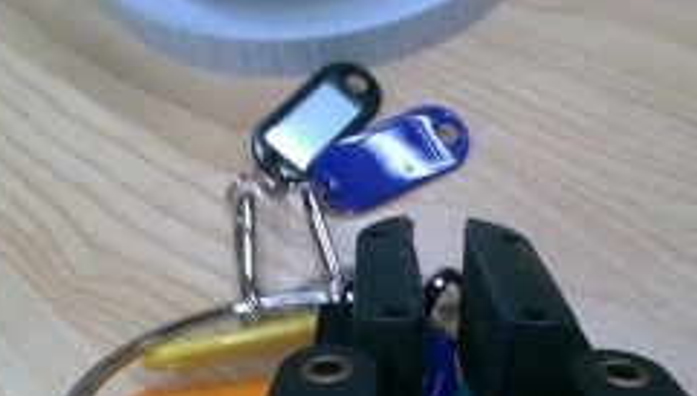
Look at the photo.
In terms of distance from the camera, does the spot at pixel <660, 105> exceed the spot at pixel <608, 229>?

Yes

Depth to the spot at pixel <33, 235>, please.

17.9 cm

In this photo, does the spot at pixel <281, 73> lie less than 30 cm from the point the shot was taken from?

Yes

Depth to the spot at pixel <487, 206>, please.

17.2 cm

